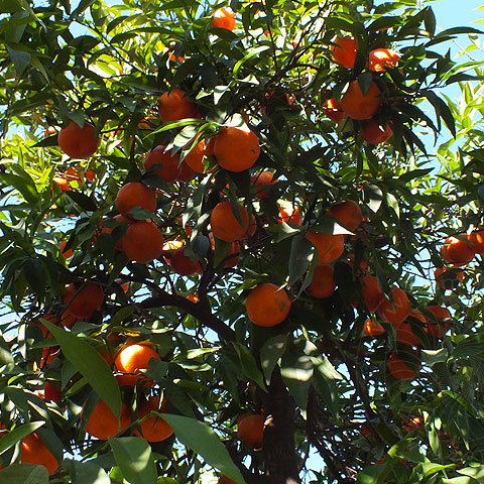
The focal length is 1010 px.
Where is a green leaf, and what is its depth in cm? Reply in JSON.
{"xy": [89, 365], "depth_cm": 102.8}
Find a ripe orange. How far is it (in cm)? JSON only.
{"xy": [107, 420], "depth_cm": 144.6}
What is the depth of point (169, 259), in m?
2.047
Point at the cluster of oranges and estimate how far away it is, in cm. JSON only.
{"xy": [361, 94], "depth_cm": 168.1}
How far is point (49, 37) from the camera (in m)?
1.746
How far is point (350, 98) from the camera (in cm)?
168.5
